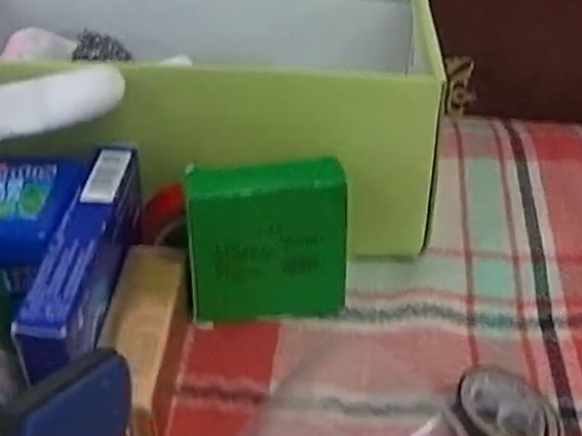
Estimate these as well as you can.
Input: Okay, the green square box at (263, 230) versus the blue box at (57, 322): which one's closer to the camera?
Output: blue box
Input: how wide the green square box at (263, 230) is, in cm?
Output: 5.9
